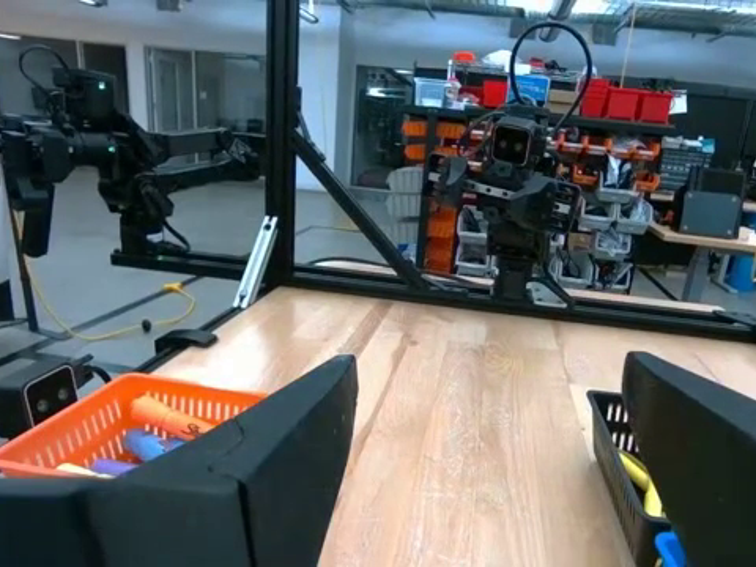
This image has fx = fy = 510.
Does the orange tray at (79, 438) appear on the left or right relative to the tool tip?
Left.
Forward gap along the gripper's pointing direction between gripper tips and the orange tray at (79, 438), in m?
About 0.173 m.
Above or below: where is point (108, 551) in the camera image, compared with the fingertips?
Below.
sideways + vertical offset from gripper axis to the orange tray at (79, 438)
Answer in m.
Left: 0.242 m and down: 0.150 m.
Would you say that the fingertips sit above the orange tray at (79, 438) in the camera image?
Yes.
